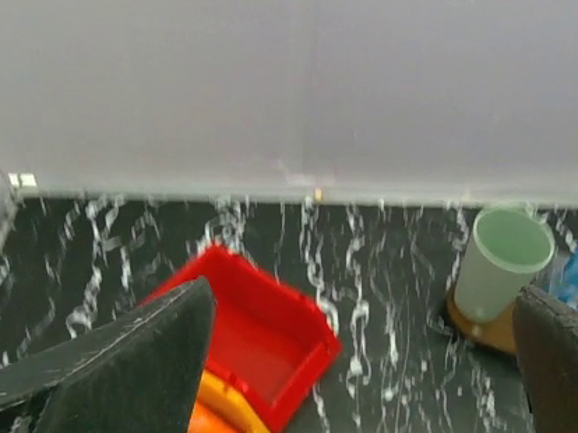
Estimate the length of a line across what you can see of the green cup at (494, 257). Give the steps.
True size ≈ 13.7 cm
Endpoints: (453, 301), (533, 217)
Size in pixels = √((533 − 453)² + (301 − 217)²) = 116 px
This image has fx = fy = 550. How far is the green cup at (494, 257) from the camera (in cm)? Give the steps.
Distance from the camera = focal length × true size / size in pixels = 550 × 13.7 / 116 = 65.0 cm
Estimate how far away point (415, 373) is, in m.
0.63
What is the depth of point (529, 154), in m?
0.82
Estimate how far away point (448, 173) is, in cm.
82.5
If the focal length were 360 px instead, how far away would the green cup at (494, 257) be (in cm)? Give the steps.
Distance from the camera = focal length × true size / size in pixels = 360 × 13.7 / 116 = 42.5 cm
